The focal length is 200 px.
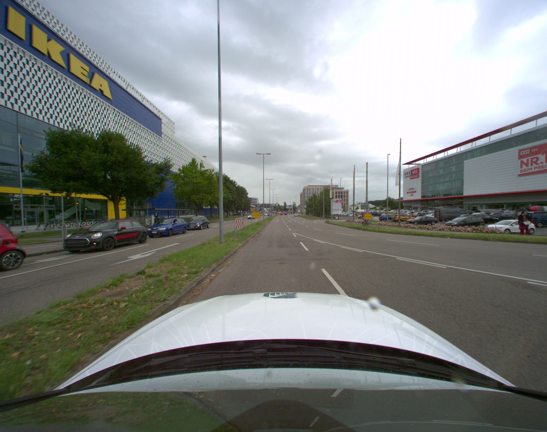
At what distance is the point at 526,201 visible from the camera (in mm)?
61112

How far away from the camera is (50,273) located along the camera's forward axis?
5.72m

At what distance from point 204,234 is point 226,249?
31.5 feet

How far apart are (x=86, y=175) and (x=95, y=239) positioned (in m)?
13.5

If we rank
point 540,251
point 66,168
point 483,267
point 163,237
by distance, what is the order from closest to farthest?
point 483,267
point 540,251
point 163,237
point 66,168

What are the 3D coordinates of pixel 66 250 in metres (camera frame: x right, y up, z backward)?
(-10.61, -1.78, -10.30)

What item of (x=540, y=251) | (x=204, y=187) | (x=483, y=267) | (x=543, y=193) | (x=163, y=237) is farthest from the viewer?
(x=543, y=193)

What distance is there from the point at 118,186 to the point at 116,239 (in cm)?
1684

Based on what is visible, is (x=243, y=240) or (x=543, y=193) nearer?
(x=243, y=240)

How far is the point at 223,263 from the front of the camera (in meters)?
6.44

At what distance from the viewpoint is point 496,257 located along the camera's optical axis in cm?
714

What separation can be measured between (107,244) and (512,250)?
17.7m

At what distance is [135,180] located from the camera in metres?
22.3

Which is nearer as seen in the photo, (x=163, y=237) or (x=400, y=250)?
(x=400, y=250)

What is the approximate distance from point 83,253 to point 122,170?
543 inches

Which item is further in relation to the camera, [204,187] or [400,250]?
[204,187]

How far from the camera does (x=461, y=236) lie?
13424 millimetres

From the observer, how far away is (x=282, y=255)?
7984 millimetres

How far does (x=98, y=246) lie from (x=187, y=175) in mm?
38286

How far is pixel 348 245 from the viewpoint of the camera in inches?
419

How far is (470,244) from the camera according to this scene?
10.5 m

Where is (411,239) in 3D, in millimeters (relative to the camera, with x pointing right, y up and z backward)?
(8876, -1580, -13537)

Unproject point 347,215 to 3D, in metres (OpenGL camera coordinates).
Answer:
(23.45, -0.12, -68.46)
